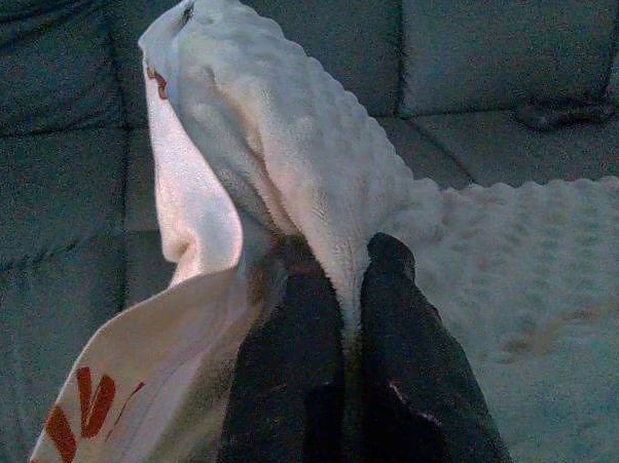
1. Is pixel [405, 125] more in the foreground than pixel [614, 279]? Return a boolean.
false
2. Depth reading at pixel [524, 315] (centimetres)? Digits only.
10.4
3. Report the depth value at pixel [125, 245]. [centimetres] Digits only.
50.3
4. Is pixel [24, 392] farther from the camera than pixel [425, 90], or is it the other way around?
pixel [425, 90]
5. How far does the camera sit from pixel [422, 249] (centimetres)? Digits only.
11.5
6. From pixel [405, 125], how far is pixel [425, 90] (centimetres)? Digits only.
7.8
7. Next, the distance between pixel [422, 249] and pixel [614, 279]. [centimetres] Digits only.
5.4
